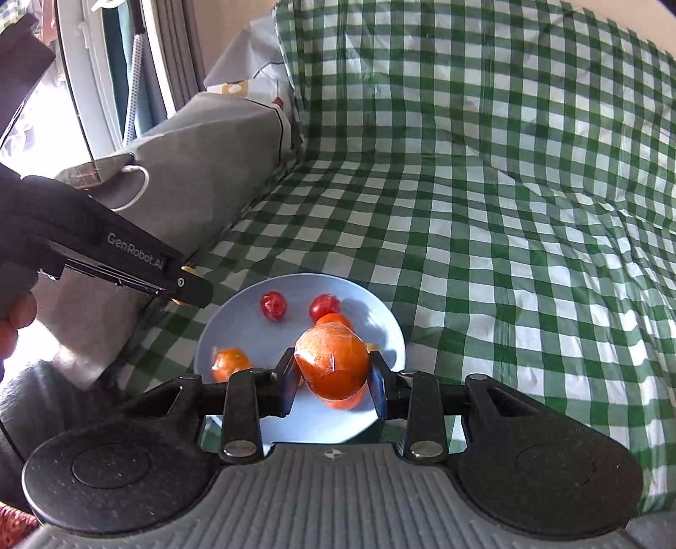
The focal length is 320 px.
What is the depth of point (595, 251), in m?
0.376
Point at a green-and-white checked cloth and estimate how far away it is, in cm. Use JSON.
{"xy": [486, 170], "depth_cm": 50.1}
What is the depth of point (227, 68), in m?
0.600
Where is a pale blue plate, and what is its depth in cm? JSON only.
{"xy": [240, 324], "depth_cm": 31.7}
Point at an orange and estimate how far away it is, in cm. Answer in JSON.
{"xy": [332, 359], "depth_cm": 11.8}
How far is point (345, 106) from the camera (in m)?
0.575
